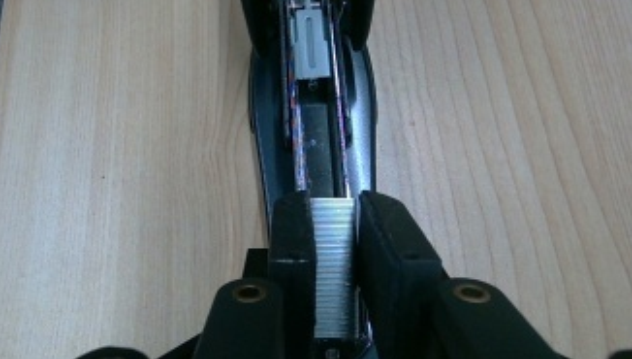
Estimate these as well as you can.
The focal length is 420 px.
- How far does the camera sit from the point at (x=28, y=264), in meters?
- 0.165 m.
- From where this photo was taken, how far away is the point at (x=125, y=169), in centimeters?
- 17.9 cm.
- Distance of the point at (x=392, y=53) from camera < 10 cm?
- No.
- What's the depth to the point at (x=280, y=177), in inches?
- 6.3 in.
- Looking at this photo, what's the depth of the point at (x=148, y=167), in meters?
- 0.180 m.
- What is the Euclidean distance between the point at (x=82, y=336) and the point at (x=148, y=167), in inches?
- 2.8 in.
